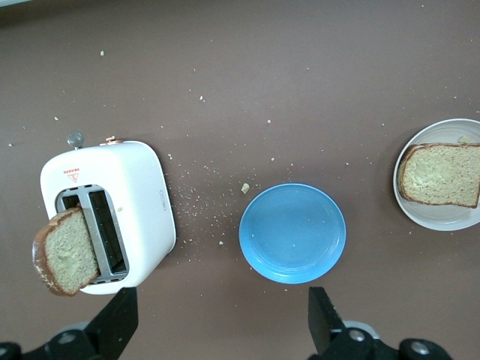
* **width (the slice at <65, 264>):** 8.2cm
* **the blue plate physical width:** 19.8cm
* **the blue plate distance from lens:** 55.6cm
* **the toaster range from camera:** 40.5cm
